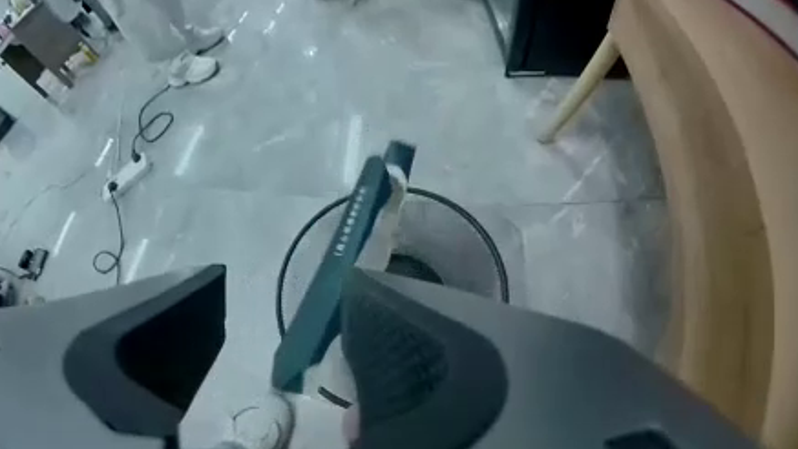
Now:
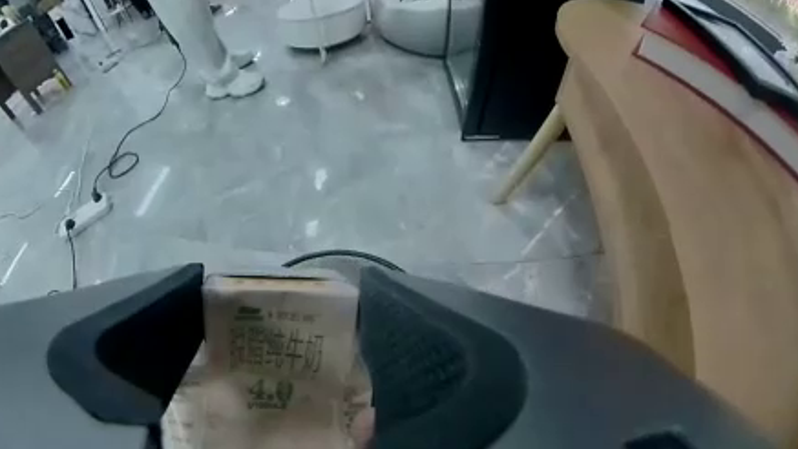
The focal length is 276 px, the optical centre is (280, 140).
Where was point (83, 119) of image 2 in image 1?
[113, 87]
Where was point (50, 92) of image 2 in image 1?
[78, 65]
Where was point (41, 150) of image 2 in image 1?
[76, 123]
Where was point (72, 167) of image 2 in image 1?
[109, 134]
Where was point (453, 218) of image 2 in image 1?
[499, 157]
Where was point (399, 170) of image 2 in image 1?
[440, 109]
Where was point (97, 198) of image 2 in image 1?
[137, 158]
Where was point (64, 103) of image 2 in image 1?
[94, 74]
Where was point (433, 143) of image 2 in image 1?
[475, 80]
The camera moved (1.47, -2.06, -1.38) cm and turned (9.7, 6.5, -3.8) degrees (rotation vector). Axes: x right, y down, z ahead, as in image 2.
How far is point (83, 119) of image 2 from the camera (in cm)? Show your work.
In image 1: (113, 87)
Lens distortion: too large to triangulate
Depth ≈ 154.6 cm
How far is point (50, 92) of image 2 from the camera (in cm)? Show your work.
In image 1: (78, 65)
Lens distortion: too large to triangulate
Depth ≈ 237.4 cm
